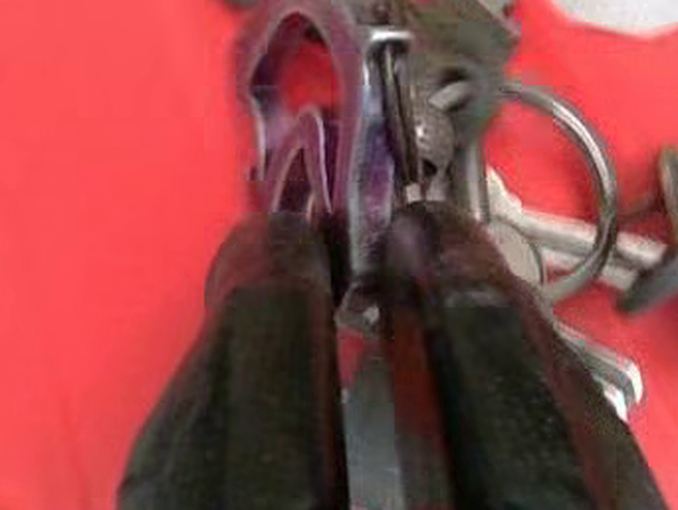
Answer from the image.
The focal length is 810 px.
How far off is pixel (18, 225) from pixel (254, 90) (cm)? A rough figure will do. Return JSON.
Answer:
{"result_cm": 5}
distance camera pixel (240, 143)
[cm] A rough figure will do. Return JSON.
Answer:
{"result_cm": 13}
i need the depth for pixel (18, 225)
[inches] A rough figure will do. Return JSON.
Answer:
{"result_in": 6}
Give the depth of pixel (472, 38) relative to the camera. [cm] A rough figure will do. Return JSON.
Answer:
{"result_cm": 13}
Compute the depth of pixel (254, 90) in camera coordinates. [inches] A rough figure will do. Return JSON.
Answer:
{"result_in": 5}
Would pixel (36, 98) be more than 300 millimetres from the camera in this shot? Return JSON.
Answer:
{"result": false}
